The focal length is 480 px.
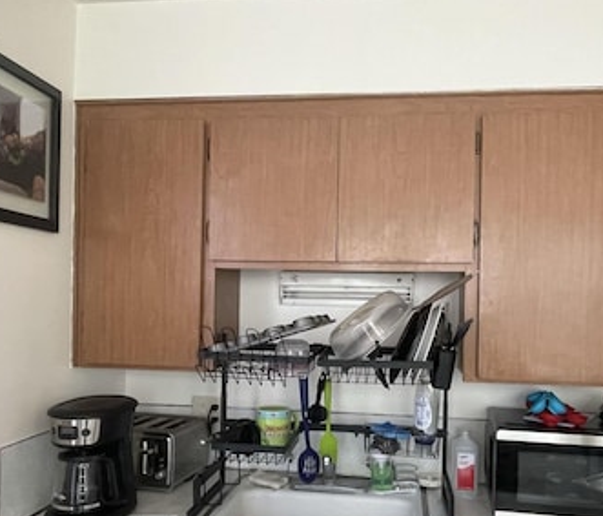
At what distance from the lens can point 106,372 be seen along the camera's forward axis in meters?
1.93

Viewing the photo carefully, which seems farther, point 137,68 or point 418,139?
point 137,68

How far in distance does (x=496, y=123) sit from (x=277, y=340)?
3.11ft

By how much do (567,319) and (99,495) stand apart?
4.72 feet

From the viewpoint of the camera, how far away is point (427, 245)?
1.45 metres

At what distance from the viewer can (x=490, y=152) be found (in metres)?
1.42

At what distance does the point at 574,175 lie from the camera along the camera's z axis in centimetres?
133

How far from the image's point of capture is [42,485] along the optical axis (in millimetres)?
1584

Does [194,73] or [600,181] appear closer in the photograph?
[600,181]

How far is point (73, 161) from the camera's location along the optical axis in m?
1.83

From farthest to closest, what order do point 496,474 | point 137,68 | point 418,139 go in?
point 137,68, point 418,139, point 496,474

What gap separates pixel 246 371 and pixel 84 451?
486 millimetres

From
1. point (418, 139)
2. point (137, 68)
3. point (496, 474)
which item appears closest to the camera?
point (496, 474)

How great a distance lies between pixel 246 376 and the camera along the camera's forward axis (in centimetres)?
175

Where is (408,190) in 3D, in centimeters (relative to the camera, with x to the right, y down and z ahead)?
(35, -20, 148)

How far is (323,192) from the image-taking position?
157 centimetres

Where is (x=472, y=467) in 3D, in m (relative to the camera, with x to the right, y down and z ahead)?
(0.57, 0.70, 1.44)

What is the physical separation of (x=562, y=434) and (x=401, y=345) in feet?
1.73

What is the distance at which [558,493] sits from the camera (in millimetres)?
1179

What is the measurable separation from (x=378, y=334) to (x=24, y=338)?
1.02 m

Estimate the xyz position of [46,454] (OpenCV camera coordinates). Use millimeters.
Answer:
(-740, 610, 1613)

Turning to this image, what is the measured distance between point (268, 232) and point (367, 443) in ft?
2.62
